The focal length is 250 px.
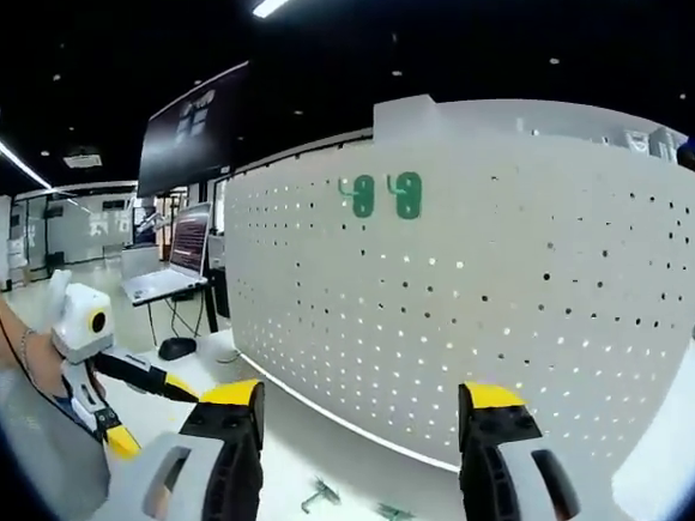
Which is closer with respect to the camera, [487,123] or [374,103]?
[487,123]

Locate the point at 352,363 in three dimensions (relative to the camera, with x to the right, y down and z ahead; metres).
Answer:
(0.006, 0.126, 0.293)

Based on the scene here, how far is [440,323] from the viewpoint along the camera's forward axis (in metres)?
0.220

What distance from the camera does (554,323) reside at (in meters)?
0.153

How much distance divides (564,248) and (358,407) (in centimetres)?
30.1

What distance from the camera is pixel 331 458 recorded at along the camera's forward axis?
0.830 ft

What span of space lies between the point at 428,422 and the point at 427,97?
10.047 ft

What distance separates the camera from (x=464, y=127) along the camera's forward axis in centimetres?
226.7

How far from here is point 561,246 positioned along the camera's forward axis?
0.480 ft

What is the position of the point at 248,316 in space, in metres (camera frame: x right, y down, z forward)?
(-0.187, 0.105, 0.445)

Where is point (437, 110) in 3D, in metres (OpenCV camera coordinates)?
(1.013, -1.726, 2.406)

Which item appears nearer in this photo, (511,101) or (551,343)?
(551,343)

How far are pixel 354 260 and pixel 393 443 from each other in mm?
248

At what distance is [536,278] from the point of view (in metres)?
0.162

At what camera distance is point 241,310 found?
1.516 feet

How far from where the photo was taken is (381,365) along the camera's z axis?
267 millimetres

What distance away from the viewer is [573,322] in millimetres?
141

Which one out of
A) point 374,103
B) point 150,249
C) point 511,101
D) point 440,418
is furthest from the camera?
point 150,249

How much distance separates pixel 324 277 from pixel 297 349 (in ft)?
0.433

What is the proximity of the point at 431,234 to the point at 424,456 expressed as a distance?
0.903ft

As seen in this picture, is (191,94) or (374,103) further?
(374,103)

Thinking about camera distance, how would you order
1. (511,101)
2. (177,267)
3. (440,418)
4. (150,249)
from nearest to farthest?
1. (440,418)
2. (177,267)
3. (511,101)
4. (150,249)

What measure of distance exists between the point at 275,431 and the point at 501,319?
0.328 m
